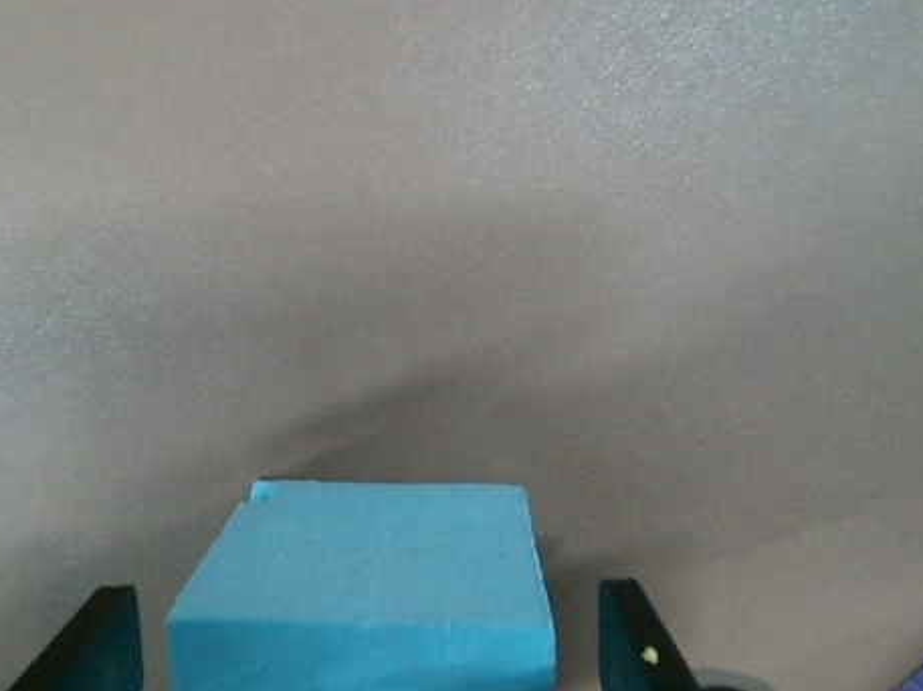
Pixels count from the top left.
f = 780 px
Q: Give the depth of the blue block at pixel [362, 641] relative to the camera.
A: 121 mm.
